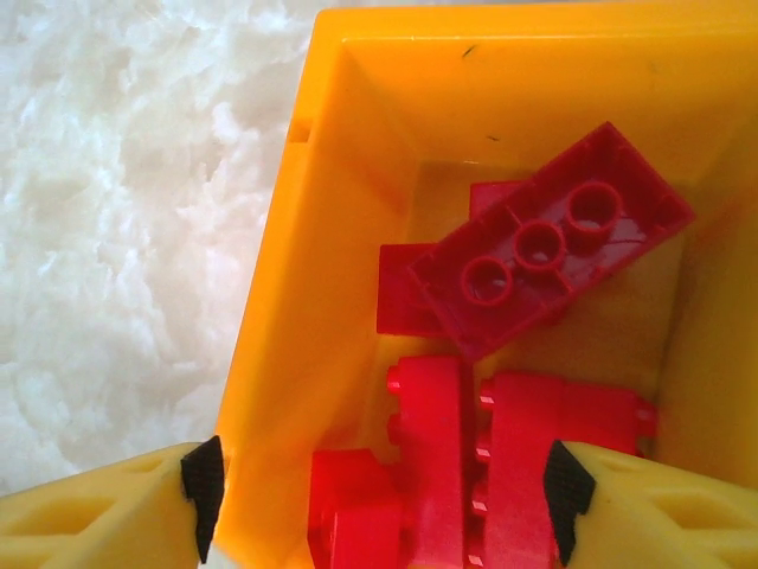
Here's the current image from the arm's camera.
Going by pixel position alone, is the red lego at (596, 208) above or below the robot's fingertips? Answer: above
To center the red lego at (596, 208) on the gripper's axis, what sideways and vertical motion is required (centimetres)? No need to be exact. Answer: 5 cm right and 4 cm up
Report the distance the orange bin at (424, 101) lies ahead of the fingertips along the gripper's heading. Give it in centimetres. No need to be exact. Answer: 9 cm
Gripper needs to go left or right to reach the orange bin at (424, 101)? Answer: right
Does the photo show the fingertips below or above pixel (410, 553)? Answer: above
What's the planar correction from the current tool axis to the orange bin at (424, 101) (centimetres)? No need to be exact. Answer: 1 cm right and 6 cm up
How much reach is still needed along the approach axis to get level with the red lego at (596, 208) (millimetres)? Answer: 46 mm
